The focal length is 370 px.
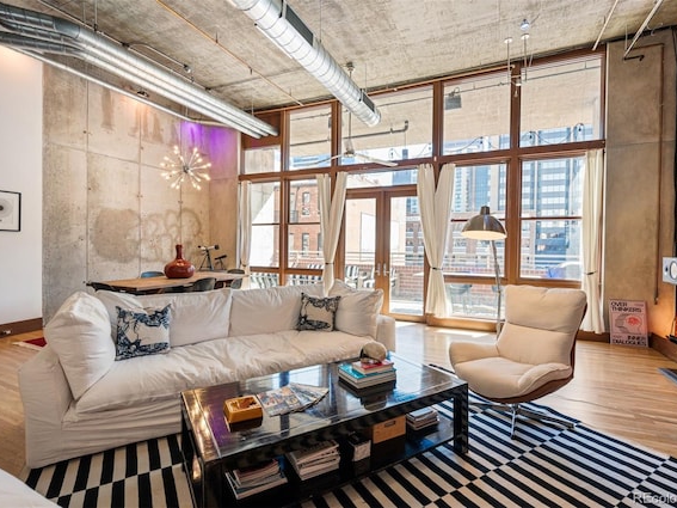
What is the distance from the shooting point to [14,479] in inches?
50.7

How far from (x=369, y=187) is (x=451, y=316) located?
8.66 feet

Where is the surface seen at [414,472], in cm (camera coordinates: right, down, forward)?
(45, 129, 219)

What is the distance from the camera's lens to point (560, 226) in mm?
5515

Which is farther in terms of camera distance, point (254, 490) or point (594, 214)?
point (594, 214)

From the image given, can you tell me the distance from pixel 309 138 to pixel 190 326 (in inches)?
203

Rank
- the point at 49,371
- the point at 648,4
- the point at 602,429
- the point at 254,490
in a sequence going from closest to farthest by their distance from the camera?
the point at 254,490
the point at 49,371
the point at 602,429
the point at 648,4

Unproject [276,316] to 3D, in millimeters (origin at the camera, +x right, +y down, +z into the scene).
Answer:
(-619, 614, 3616)

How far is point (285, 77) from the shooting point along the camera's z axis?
20.0 feet

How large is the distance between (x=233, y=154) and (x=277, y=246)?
7.22ft

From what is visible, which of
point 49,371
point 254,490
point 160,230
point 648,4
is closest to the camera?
point 254,490

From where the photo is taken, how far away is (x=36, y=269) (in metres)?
5.17

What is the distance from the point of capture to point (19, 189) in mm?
4933

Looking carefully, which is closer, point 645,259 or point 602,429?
point 602,429

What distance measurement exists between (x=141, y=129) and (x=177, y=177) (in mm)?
1074

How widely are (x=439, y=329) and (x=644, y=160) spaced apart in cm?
355

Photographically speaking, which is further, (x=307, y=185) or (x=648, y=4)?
(x=307, y=185)

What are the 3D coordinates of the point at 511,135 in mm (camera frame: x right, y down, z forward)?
(2621, -1795, 5665)

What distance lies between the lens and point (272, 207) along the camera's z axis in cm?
765

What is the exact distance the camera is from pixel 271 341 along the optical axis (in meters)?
3.25

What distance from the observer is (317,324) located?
3569 millimetres

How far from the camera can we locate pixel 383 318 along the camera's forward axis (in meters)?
3.69

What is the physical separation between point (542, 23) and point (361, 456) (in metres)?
5.31
